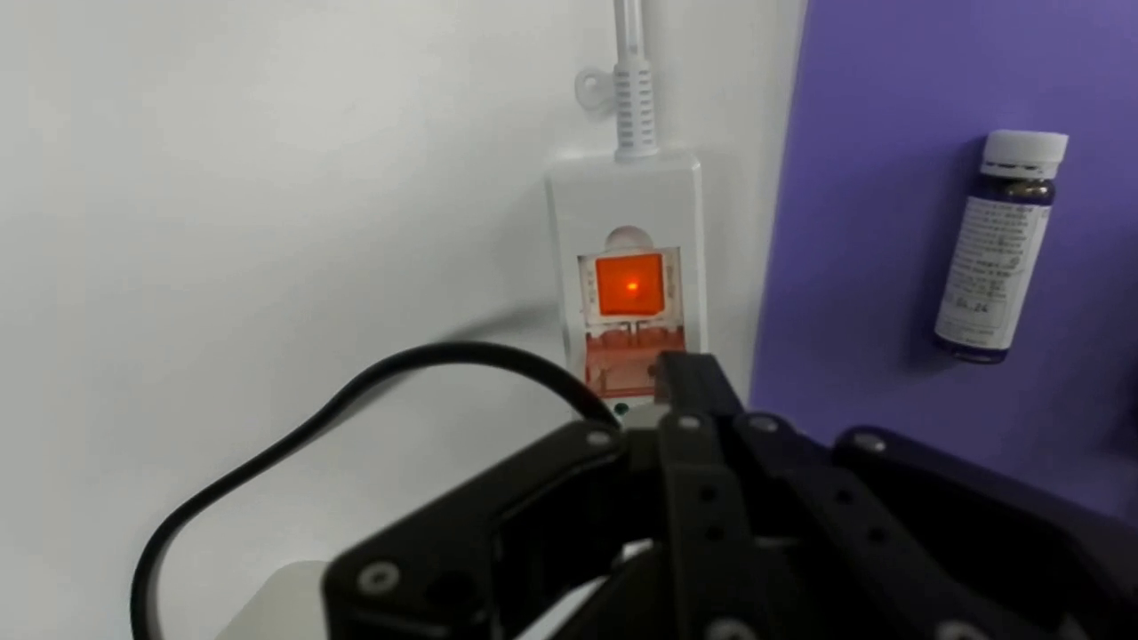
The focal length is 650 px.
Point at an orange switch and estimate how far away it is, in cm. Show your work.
Position in the image: (630, 284)
Edges: (596, 288), (663, 284)
Span in the image = sqrt((663 - 596)^2 + (288 - 284)^2) = 67 px
Actual span ≈ 2.2 cm
Depth = focal length * actual span / span in the image = 650 * 2.2 / 67 = 21.3 cm
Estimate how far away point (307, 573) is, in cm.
29.5
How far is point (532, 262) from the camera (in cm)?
25.1
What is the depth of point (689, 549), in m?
0.09
